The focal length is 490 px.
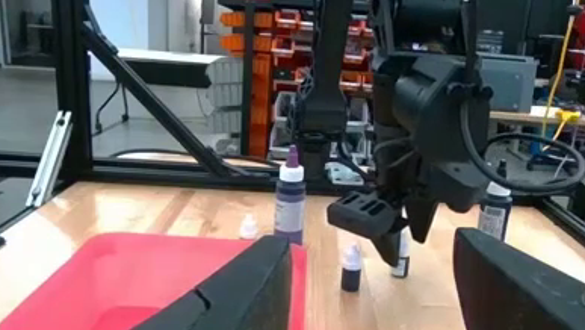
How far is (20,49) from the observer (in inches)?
165.56

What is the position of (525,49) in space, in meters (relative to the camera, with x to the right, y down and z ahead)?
(1.700, -0.843, 3.456)

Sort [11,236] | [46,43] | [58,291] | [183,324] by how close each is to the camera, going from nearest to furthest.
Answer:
[183,324]
[58,291]
[11,236]
[46,43]

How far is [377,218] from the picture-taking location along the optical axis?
16.47 inches

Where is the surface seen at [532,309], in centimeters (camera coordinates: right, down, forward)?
(3.6, 2.2, 7.1)

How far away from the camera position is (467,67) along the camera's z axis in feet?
1.15

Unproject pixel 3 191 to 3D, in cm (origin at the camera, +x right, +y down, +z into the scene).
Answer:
(-147.7, 13.6, 260.4)

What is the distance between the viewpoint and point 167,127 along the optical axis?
0.74 meters

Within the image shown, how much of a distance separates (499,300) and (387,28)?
343 mm

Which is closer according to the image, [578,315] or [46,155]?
[578,315]

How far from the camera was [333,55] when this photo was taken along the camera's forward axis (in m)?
0.67

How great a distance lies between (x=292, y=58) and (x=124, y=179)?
1.58 m

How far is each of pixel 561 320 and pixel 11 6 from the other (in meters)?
4.85

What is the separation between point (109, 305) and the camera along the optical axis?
44.2 cm

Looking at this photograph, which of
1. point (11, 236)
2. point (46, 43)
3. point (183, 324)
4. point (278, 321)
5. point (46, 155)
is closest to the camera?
point (183, 324)

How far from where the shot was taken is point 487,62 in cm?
198.3

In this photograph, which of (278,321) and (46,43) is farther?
(46,43)

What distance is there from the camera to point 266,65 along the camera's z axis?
7.619ft

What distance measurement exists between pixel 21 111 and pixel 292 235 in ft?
11.50

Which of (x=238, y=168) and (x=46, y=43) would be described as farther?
(x=46, y=43)

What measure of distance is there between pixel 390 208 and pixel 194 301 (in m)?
0.39

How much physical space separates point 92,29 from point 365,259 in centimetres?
48.2

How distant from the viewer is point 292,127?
73.4 cm
